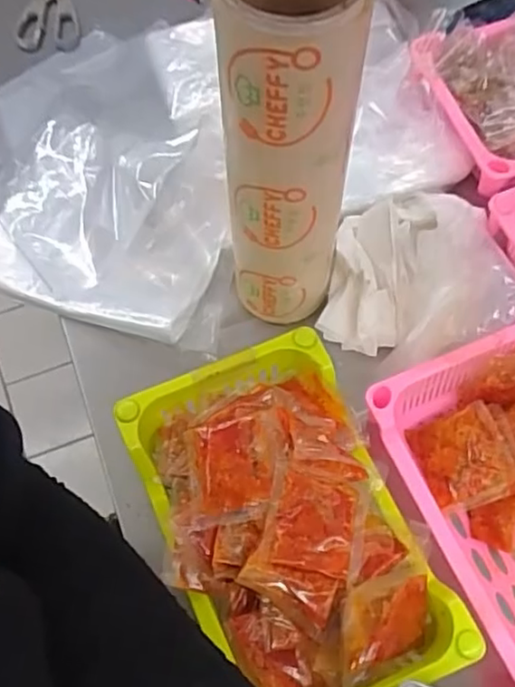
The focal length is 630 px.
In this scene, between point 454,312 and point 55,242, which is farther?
point 55,242

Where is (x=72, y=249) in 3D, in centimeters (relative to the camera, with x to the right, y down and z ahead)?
(-18.5, -9.0, 64.8)

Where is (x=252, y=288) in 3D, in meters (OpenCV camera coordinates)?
(-0.005, -0.047, 0.591)

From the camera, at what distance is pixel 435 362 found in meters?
0.555

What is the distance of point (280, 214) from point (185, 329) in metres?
0.167

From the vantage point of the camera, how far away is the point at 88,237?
66.7 centimetres

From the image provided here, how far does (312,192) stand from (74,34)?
47.3 cm

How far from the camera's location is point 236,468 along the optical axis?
1.660ft

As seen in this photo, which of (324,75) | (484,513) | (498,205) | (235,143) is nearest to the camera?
(324,75)

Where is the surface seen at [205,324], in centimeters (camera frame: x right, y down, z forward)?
(-5.0, -1.5, 60.8)

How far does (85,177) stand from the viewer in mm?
680

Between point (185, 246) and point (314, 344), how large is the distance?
172mm

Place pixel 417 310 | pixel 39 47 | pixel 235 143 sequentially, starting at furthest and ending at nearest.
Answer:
pixel 39 47
pixel 417 310
pixel 235 143

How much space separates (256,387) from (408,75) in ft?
1.261

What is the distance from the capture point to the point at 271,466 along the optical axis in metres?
0.505

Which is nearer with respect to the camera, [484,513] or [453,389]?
[484,513]

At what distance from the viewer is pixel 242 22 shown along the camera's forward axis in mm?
378

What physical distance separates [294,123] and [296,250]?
128 mm

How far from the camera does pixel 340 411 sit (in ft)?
1.788

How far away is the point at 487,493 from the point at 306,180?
297 mm

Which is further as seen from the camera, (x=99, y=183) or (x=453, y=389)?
(x=99, y=183)

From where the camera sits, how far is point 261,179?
0.470m

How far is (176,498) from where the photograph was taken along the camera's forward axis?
20.44 inches
